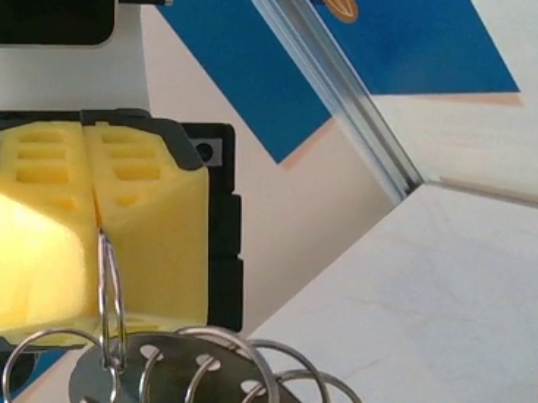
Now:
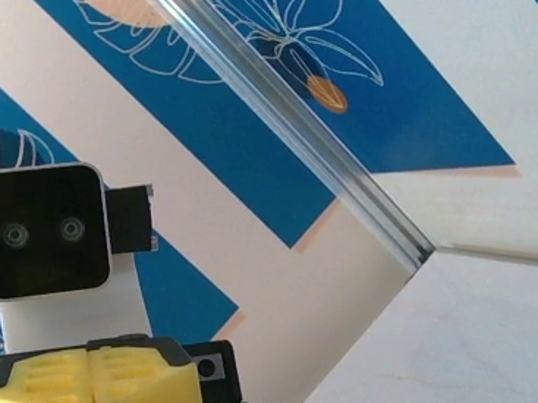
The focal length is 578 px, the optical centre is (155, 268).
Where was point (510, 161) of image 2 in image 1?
[515, 89]
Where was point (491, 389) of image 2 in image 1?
[453, 318]
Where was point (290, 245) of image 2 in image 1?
[278, 160]
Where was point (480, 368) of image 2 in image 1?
[445, 298]
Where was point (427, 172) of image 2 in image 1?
[428, 96]
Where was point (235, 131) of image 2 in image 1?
[237, 31]
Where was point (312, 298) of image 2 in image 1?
[293, 217]
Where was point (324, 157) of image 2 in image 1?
[326, 71]
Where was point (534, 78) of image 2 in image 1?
out of view
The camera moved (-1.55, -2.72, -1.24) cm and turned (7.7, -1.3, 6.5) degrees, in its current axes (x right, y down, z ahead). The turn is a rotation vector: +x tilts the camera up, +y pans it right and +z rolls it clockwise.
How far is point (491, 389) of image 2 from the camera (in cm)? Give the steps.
Match in image 1: (453, 318)
Lens distortion: small
Without the rotation = (453, 318) rotated by (-7.7, 1.3, -6.5) degrees = (483, 362)
Parallax in y = 362 - 389 = -27 px
Pixels from centre = 362 - 268 = 94 px
Depth = (focal length * move down - pixels from centre * move ahead) / parallax = (578 * (-2.72) - 94 * (-1.24)) / (-27) = (-1572.16 - (-116.56)) / (-27) = -1455.6 / (-27) = 53.9 cm
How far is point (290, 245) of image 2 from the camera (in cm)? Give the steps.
Match in image 1: (278, 160)
Lens distortion: small
Without the rotation = (278, 160) rotated by (-7.7, 1.3, -6.5) degrees = (281, 225)
Parallax in y = 225 - 245 = -20 px
Pixels from centre = 225 - 268 = -43 px
Depth = (focal length * move down - pixels from centre * move ahead) / parallax = (578 * (-2.72) - (-43) * (-1.24)) / (-20) = (-1572.16 - 53.32) / (-20) = -1625.48 / (-20) = 81.3 cm
